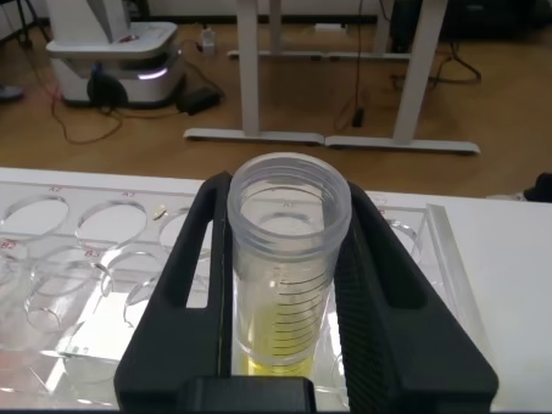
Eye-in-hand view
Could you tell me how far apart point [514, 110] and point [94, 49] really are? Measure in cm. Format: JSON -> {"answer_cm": 194.2}
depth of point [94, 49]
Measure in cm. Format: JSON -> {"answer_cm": 173.7}
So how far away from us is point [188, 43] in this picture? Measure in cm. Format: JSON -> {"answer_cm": 262.1}
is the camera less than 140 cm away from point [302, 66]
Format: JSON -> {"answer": false}
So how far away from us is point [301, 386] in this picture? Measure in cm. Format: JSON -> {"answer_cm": 7.4}
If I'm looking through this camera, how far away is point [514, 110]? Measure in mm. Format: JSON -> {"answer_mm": 1876}
